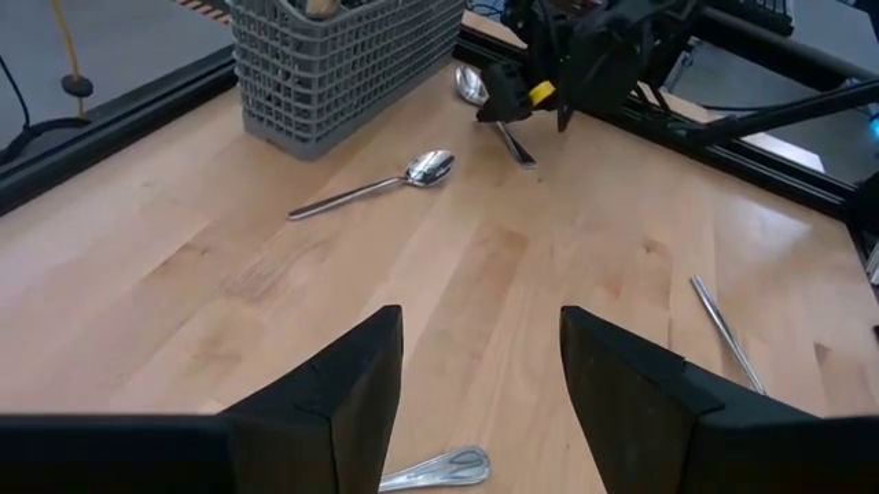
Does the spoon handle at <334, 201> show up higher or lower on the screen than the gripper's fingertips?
In the camera image, the spoon handle at <334, 201> appears higher than the gripper's fingertips.
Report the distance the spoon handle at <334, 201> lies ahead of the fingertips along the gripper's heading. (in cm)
About 28.9 cm.
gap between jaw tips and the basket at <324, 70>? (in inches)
The gap is 12.8 in.
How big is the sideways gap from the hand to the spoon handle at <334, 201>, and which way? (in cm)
I'd say 10.8 cm left.
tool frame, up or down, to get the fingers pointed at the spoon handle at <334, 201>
Go down.
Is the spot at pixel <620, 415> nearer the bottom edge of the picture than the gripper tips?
Yes.
